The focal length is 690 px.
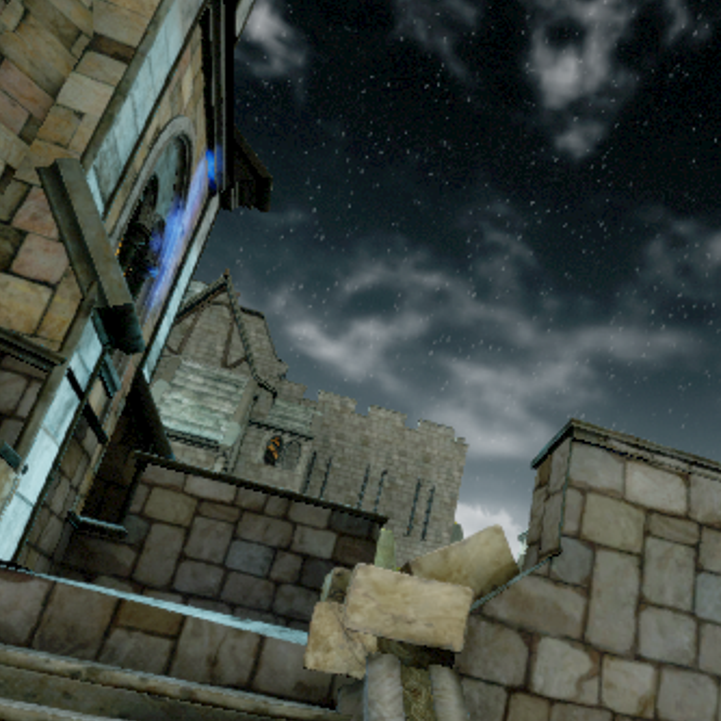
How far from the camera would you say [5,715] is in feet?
9.73

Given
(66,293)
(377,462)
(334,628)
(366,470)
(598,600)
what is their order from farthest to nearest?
1. (366,470)
2. (377,462)
3. (66,293)
4. (598,600)
5. (334,628)

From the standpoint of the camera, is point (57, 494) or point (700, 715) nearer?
point (700, 715)

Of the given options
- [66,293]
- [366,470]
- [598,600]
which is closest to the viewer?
[598,600]

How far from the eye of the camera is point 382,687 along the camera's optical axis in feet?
11.3

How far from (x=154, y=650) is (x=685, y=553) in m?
3.29

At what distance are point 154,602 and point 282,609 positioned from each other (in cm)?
319

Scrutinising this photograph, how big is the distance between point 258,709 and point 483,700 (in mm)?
1273

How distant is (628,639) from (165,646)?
2699mm

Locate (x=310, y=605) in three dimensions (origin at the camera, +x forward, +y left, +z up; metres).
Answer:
(7.13, 0.49, -2.58)

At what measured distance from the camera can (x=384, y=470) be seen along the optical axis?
41.5 metres

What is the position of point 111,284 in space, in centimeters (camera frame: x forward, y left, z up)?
(574, 189, 55)

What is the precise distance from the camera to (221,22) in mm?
8616

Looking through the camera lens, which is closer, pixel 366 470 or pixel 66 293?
pixel 66 293

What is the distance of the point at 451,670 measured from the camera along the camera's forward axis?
3.74 meters

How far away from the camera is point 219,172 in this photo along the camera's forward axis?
1092 cm

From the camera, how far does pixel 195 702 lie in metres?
3.34

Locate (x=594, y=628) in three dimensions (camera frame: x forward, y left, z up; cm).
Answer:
(399, -144, -166)

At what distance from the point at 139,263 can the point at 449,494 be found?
3443 cm

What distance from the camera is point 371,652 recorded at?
12.2 ft

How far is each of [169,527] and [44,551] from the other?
122 centimetres

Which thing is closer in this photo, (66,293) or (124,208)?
(66,293)

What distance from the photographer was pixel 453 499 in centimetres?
4132
